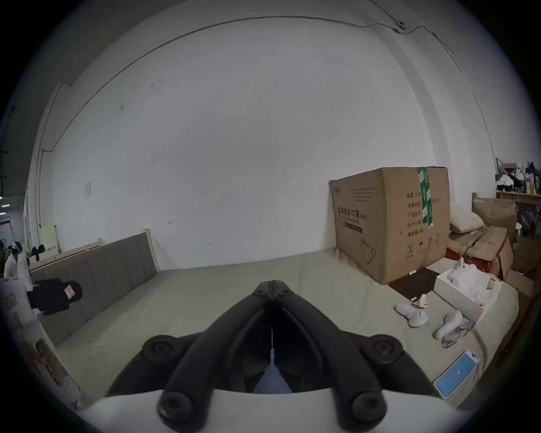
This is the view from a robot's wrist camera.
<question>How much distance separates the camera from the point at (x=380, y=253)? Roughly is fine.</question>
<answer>I'd estimate 0.57 metres.</answer>
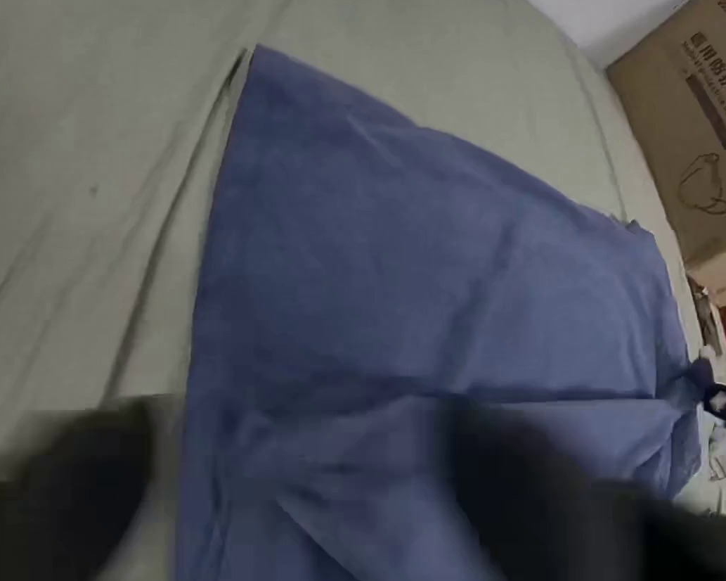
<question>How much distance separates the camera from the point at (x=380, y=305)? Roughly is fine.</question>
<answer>I'd estimate 0.21 metres.</answer>
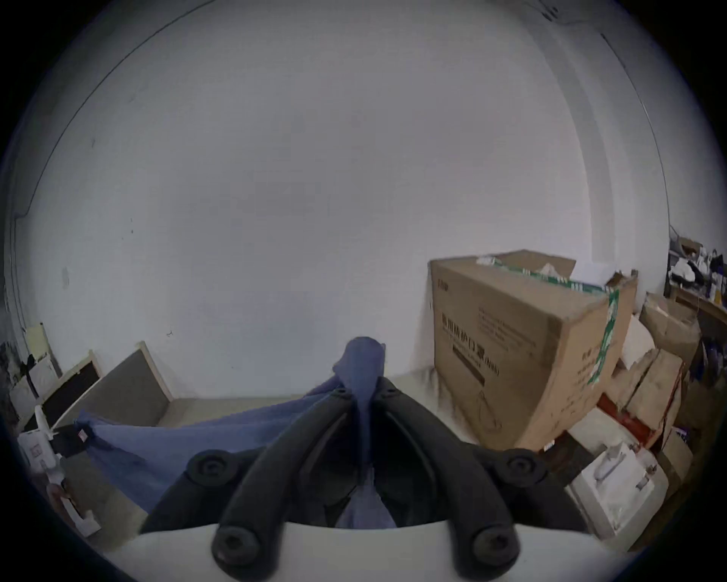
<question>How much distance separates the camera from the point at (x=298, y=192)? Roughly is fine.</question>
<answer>I'd estimate 0.70 metres.</answer>
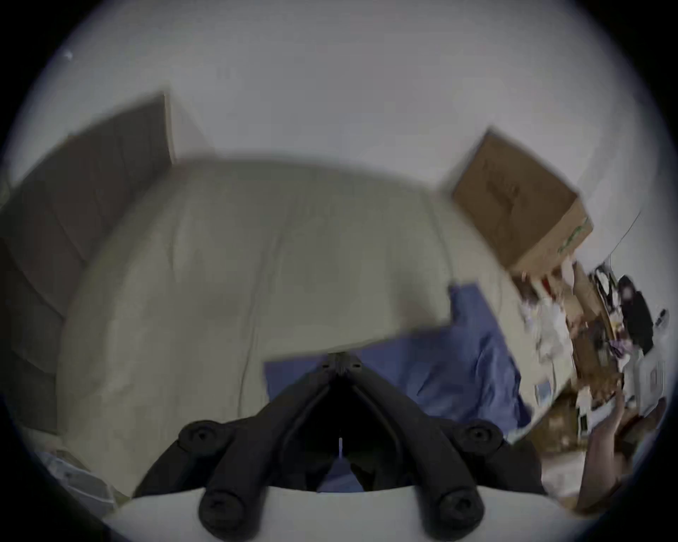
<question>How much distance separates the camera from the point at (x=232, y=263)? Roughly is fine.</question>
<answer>I'd estimate 0.37 metres.</answer>
